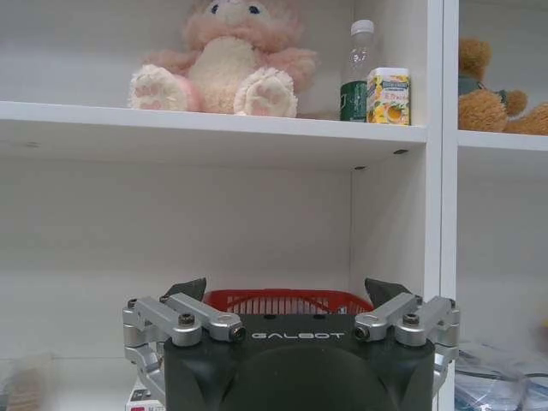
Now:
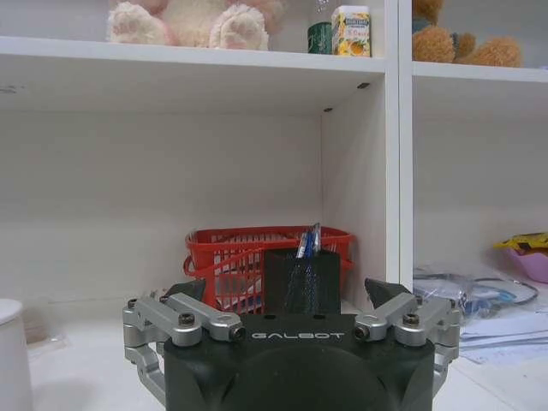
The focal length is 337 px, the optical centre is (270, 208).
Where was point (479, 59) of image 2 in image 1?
[534, 124]
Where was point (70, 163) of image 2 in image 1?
[89, 212]
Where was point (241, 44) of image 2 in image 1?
[267, 109]
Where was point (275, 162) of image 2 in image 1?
[300, 219]
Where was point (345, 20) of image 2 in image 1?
[382, 83]
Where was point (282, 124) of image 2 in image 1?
[310, 180]
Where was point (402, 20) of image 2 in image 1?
[446, 86]
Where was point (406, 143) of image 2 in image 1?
[449, 221]
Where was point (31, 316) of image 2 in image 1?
[28, 380]
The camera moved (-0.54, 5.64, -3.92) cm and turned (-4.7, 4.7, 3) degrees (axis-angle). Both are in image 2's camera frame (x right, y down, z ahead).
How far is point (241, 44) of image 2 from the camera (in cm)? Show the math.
In image 1: (267, 109)
Lens distortion: small
Without the rotation = (267, 109) rotated by (4.7, -4.7, -3) degrees = (233, 79)
Parallax in y = 79 - 44 = 35 px
Pixels from centre = 79 - 208 = -129 px
Depth = (focal length × move down - pixels from centre × move ahead) / parallax = (337 × 5.64 - (-129) × (-3.92)) / 35 = (1900.68 - 505.68) / 35 = 1395 / 35 = 39.9 cm
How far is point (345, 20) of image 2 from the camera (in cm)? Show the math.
In image 1: (382, 83)
Lens distortion: small
Without the rotation = (382, 83) rotated by (4.7, -4.7, -3) degrees = (348, 49)
Parallax in y = 49 - 20 = 29 px
Pixels from centre = 49 - 208 = -159 px
Depth = (focal length × move down - pixels from centre × move ahead) / parallax = (337 × 5.64 - (-159) × (-3.92)) / 29 = (1900.68 - 623.28) / 29 = 1277.4 / 29 = 44.0 cm
